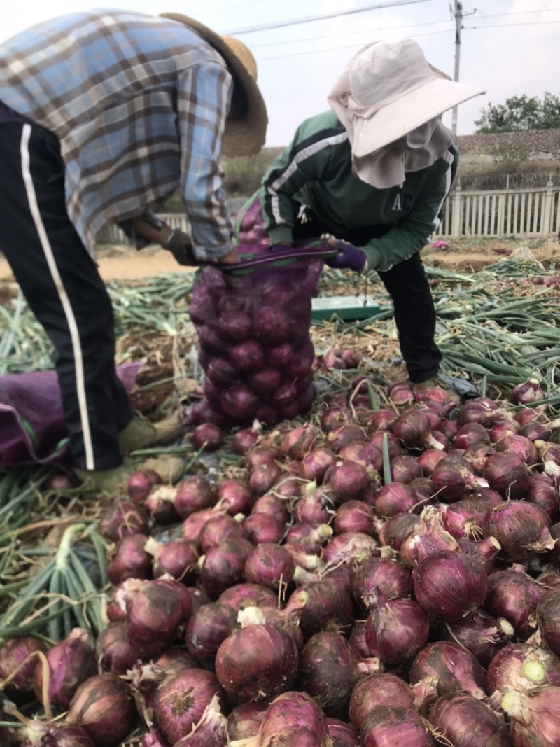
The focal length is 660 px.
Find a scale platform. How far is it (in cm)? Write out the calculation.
Pixel: (344, 307)
Edge pixels: (311, 308), (380, 307)
Size in the image = √((380 − 311)² + (308 − 307)²) = 69 px
Physical size ≈ 29.8 cm
Distance from the camera = focal length × physical size ÷ size in the image = 660 × 29.8 ÷ 69 = 285.0 cm
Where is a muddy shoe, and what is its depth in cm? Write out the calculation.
Pixel: (126, 470)
Edge pixels: (81, 481), (183, 465)
Size in the image = √((183 − 81)² + (481 − 465)²) = 103 px
Physical size ≈ 31.0 cm
Distance from the camera = focal length × physical size ÷ size in the image = 660 × 31.0 ÷ 103 = 198.6 cm
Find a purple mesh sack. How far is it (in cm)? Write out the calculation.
Pixel: (256, 339)
Edge pixels: (241, 424), (267, 248)
Size in the image = √((267 − 241)² + (424 − 248)²) = 178 px
Physical size ≈ 54.9 cm
Distance from the camera = focal length × physical size ÷ size in the image = 660 × 54.9 ÷ 178 = 203.6 cm
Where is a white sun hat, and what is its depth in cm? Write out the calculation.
Pixel: (391, 94)
Edge pixels: (333, 110), (481, 88)
Size in the image = √((481 − 333)² + (110 − 88)²) = 150 px
Physical size ≈ 39.4 cm
Distance from the camera = focal length × physical size ÷ size in the image = 660 × 39.4 ÷ 150 = 173.4 cm
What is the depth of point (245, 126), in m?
2.21
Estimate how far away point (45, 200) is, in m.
1.73
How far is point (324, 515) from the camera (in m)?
1.50
